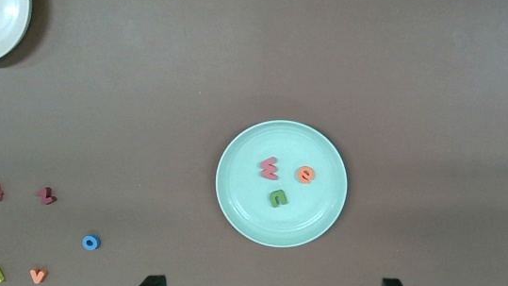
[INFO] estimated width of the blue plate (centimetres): 19.9
